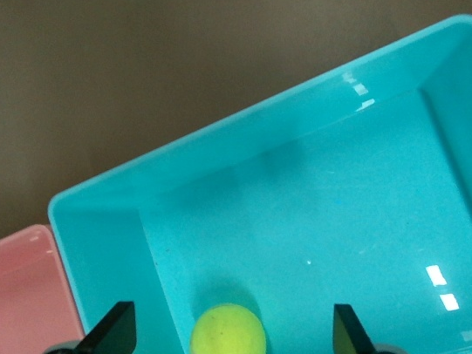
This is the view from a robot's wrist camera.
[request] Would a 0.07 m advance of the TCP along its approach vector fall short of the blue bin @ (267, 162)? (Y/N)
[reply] Y.
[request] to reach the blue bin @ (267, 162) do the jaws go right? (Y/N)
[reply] Y.
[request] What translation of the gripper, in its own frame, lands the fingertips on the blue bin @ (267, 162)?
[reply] 0.020 m right, then 0.066 m up, then 0.162 m forward.
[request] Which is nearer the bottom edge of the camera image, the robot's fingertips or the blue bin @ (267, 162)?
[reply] The robot's fingertips.
